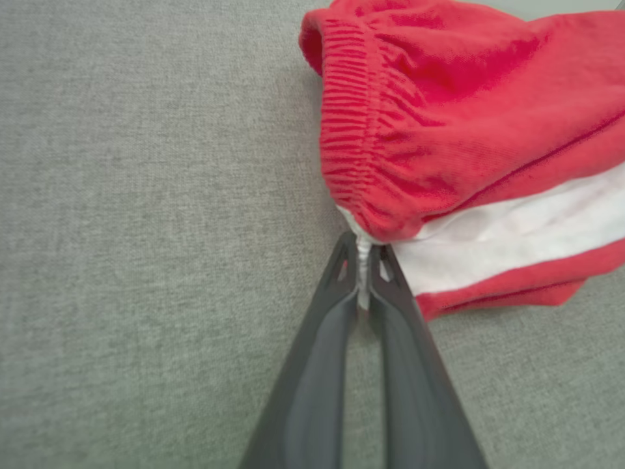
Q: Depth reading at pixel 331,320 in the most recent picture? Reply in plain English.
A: The distance between the camera and pixel 331,320 in the most recent picture comes out to 7.0 centimeters.
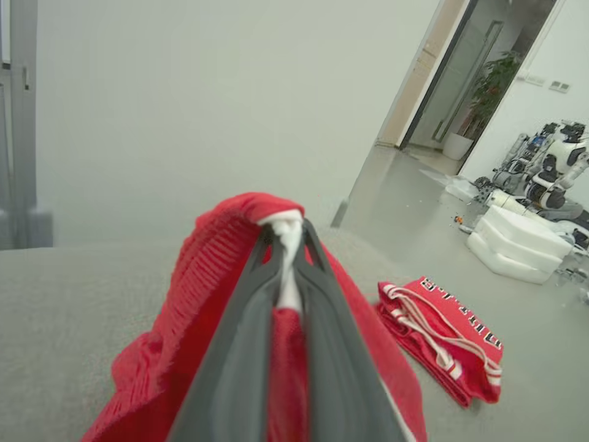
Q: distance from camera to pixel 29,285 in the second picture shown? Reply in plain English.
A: As far as I can tell, pixel 29,285 in the second picture shown is 26.8 centimeters from the camera.
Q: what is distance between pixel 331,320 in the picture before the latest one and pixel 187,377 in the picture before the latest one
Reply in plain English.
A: The Euclidean distance from pixel 331,320 in the picture before the latest one to pixel 187,377 in the picture before the latest one measures 4.8 centimeters.
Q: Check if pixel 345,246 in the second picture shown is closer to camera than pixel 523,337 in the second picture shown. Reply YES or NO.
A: YES
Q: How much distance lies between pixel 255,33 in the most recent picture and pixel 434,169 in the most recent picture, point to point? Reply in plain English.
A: Pixel 255,33 in the most recent picture and pixel 434,169 in the most recent picture sit about 369.9 centimeters from each other.
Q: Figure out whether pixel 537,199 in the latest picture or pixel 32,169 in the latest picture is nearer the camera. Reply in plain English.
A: Checking pixel 32,169 in the latest picture against pixel 537,199 in the latest picture, the one with less depth is pixel 32,169 in the latest picture.
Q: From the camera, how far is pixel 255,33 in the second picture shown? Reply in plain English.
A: Pixel 255,33 in the second picture shown sits 61.3 centimeters from the camera.
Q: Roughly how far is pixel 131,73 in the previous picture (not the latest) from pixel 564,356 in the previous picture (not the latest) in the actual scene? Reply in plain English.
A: distance from pixel 131,73 in the previous picture (not the latest) to pixel 564,356 in the previous picture (not the latest) is roughly 21.3 centimeters
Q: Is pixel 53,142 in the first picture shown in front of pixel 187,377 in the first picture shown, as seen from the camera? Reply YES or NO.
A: NO
